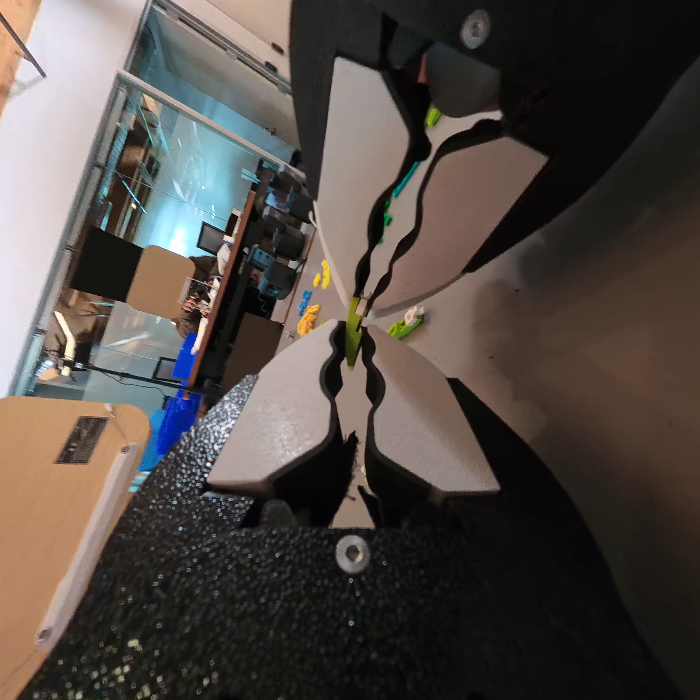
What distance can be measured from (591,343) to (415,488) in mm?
80

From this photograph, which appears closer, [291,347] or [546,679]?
[546,679]

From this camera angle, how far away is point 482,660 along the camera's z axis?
0.128 ft

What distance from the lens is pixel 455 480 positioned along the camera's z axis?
0.065 meters

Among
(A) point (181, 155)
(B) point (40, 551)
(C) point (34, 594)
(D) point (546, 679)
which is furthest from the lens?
(A) point (181, 155)

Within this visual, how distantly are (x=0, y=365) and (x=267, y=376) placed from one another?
440.7cm

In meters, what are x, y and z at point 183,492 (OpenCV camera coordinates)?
(-0.035, 0.030, 0.062)

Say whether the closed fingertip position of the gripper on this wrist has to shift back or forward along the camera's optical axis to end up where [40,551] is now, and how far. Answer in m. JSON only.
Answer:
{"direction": "forward", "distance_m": 0.202}

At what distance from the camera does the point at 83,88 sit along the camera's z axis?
288.5 centimetres

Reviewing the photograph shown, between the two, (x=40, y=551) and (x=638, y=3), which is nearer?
(x=638, y=3)

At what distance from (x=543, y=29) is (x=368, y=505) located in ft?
0.636

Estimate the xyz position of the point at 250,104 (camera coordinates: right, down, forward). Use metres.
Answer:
(-1.359, -3.341, 4.002)

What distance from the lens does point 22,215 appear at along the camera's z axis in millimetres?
2816

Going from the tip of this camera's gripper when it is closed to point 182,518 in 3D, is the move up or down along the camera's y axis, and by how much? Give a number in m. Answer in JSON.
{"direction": "down", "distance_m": 0.043}

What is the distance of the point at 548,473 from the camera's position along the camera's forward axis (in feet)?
0.218

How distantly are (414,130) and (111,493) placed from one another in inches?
20.02

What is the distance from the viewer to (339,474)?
19.9 centimetres

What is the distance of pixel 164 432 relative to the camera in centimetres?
165.7

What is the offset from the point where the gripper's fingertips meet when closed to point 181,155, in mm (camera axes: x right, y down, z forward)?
(-1974, -2266, 3286)

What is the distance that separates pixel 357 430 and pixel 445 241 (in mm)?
147

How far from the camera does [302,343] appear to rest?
111 millimetres

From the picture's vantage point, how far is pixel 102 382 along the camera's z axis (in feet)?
10.896

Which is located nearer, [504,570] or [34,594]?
[504,570]

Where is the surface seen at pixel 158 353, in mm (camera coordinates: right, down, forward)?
(-2272, 37, 3484)

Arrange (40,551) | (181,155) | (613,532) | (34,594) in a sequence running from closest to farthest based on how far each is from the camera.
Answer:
(613,532), (34,594), (40,551), (181,155)

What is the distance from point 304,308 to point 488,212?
366 mm

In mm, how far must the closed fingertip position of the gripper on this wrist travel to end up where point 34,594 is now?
481
